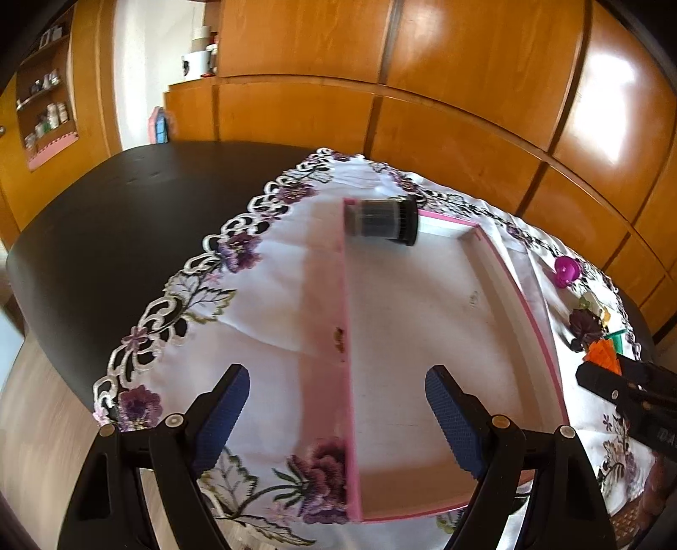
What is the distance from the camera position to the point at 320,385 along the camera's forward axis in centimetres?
17.4

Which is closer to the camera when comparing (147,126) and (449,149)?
(449,149)

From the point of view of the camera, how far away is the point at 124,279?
21.2 centimetres

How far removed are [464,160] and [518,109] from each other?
178 millimetres

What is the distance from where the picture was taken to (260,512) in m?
0.12

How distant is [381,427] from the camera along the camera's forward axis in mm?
158

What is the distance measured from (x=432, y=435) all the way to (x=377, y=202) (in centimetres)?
22.3

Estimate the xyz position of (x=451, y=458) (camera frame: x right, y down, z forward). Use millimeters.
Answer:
(81, 115, 145)

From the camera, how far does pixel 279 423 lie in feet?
0.50

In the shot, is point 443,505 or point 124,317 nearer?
point 443,505

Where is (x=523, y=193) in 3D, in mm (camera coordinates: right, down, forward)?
(423, -233, 442)

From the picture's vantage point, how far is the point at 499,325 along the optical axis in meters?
0.23

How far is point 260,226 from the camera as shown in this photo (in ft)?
0.93

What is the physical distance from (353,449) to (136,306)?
8.82 inches

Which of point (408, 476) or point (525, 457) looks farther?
point (408, 476)

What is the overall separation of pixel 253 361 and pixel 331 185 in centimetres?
28.3

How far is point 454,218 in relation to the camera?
0.989 feet

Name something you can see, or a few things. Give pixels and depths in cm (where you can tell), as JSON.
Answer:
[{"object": "dark cylinder", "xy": [381, 220], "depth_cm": 25.7}, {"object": "dark table", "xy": [105, 220]}, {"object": "tray", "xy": [348, 380]}]
